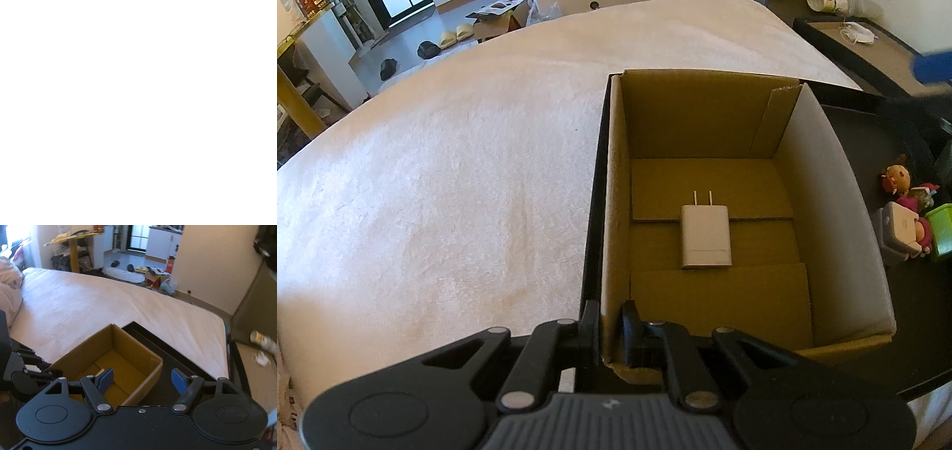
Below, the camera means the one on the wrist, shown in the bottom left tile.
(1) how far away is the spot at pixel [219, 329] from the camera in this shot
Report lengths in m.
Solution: Around 0.491 meters.
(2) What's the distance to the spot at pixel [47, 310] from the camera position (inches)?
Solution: Around 17.8 inches.
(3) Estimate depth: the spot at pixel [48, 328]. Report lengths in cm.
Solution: Around 38.8 centimeters.
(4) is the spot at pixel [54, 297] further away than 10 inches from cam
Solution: Yes.
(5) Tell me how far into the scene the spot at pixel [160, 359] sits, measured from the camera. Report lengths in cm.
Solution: Around 24.8 centimeters.
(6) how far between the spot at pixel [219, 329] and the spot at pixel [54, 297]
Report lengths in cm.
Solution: Around 79.9 centimeters.
